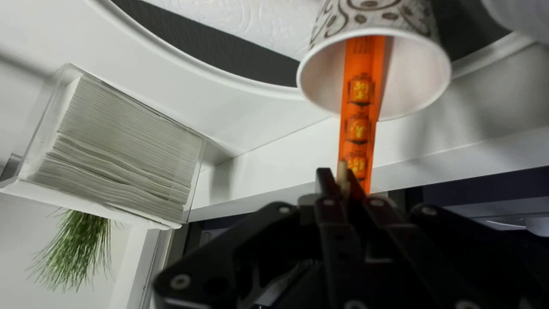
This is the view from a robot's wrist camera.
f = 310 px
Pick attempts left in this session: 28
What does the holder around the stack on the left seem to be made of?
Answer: Clear plastic
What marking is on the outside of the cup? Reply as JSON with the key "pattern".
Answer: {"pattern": "brown swirls and dots"}
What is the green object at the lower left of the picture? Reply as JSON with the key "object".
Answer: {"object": "plant with thin, grass-like leaves"}
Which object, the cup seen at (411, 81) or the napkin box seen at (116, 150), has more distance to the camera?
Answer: the napkin box
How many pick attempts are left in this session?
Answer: 28 pick attempts
